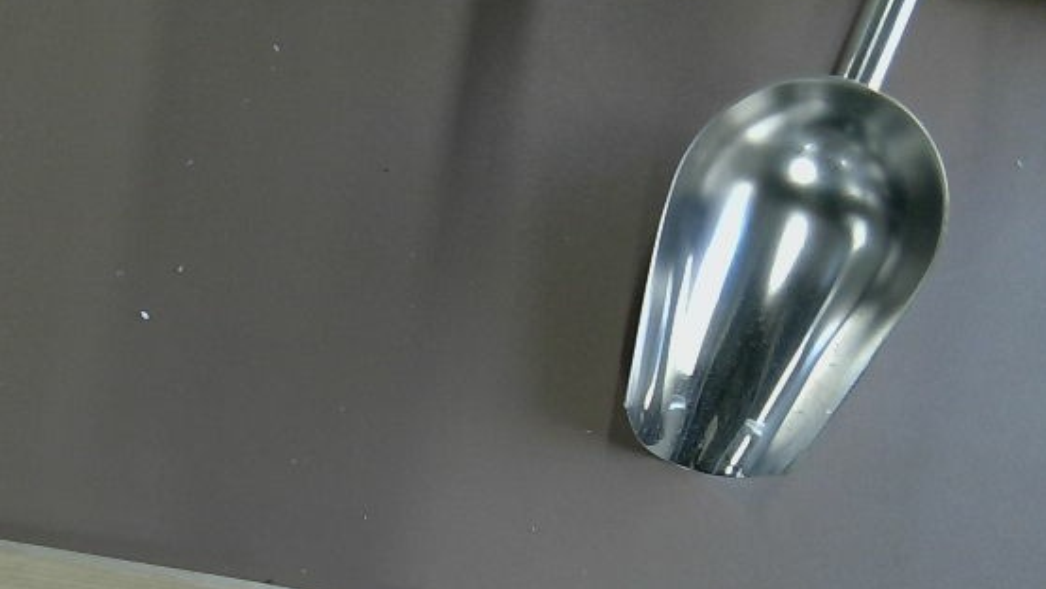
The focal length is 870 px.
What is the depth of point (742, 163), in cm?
31.7
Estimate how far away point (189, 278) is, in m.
0.348
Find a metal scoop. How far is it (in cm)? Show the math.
Position in the image: (809, 197)
Edge pixels: (682, 163), (919, 281)
Apparent size = √((919 - 682)² + (281 - 163)²) = 265 px
Real size ≈ 9.7 cm
Depth = focal length × real size / apparent size = 870 × 9.7 / 265 = 31.8 cm
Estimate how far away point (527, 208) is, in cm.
34.8
